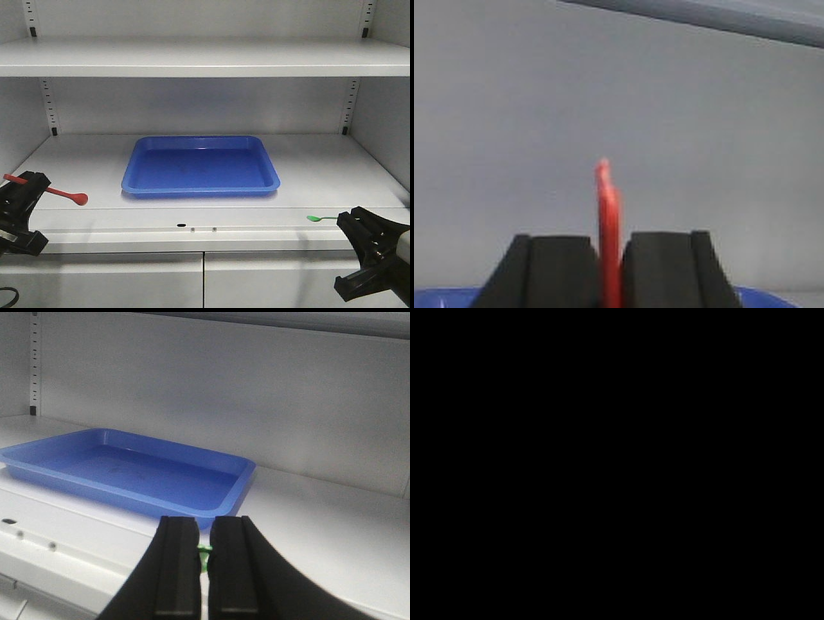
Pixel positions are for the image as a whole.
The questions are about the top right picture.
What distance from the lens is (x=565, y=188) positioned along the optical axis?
68.9 centimetres

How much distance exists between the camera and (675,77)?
72.6cm

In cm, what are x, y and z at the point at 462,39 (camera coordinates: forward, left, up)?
(62.7, 13.6, 10.0)

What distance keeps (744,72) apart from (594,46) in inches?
6.98

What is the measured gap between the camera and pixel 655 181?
73.3 centimetres

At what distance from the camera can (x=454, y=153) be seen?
63.8 centimetres

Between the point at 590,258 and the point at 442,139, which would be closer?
the point at 590,258

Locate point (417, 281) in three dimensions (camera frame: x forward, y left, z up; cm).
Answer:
(63.8, 17.3, -11.0)

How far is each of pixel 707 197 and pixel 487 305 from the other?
26.75 inches

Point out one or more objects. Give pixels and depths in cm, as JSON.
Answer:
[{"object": "red spoon", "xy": [608, 241], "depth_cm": 10.4}]

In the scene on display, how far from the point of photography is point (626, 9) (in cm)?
65.7

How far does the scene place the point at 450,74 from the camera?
0.627 metres

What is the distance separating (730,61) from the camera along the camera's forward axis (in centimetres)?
75.4

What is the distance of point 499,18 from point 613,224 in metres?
0.558

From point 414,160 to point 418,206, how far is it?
0.040 m

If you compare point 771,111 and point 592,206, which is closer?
point 592,206

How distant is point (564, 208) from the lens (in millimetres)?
691

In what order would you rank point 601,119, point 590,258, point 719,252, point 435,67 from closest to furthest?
point 590,258 < point 435,67 < point 601,119 < point 719,252
